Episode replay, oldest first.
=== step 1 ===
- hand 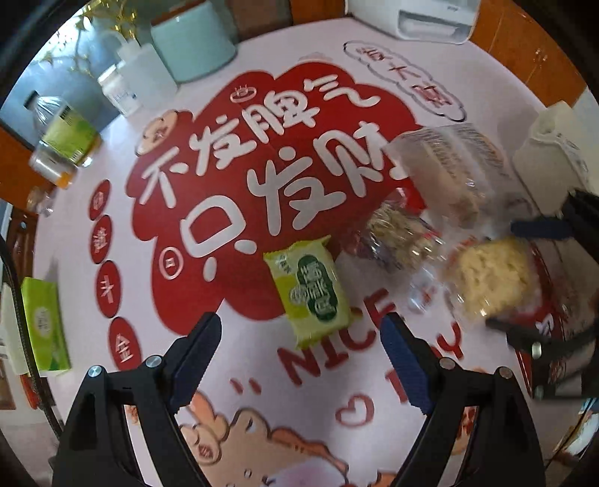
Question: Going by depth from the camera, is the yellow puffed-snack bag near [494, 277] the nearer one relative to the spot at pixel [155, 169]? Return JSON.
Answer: {"result": true}

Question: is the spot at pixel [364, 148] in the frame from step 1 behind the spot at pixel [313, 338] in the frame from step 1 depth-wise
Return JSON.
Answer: {"result": true}

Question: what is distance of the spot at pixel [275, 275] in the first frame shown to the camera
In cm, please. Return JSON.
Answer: {"result_cm": 15.0}

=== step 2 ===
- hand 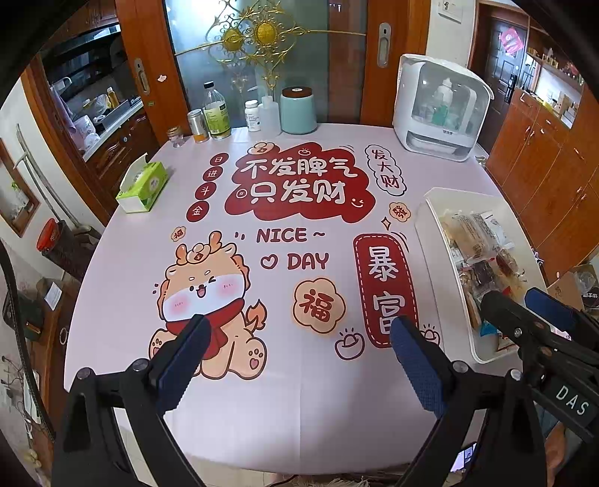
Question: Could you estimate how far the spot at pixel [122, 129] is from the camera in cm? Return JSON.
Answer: {"result_cm": 107.0}

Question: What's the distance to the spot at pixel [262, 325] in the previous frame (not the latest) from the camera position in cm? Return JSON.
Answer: {"result_cm": 15.8}

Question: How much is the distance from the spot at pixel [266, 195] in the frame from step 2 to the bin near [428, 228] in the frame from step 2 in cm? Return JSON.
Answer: {"result_cm": 33.0}

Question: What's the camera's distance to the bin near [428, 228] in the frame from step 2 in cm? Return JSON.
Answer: {"result_cm": 35.4}

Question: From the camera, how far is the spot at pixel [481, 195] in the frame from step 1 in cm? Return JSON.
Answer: {"result_cm": 11.7}

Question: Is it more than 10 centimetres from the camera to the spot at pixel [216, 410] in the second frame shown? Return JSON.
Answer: {"result": true}

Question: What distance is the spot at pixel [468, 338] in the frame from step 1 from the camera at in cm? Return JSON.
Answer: {"result_cm": 13.5}

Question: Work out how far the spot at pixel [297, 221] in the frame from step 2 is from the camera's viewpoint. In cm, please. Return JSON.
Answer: {"result_cm": 43.6}

